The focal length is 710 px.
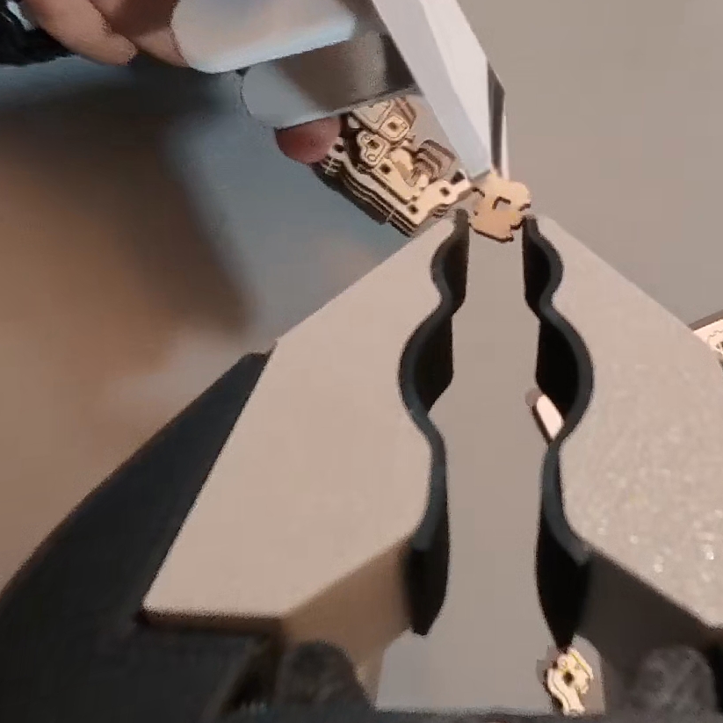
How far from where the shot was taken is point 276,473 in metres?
0.08

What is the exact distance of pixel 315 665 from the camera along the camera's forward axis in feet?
0.21

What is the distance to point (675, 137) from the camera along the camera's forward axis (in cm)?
30.3

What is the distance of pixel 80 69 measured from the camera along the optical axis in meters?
0.24

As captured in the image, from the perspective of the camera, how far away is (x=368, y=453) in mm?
83

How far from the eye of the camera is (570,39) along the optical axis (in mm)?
309

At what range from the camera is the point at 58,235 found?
21.6 centimetres

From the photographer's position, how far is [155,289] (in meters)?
0.22
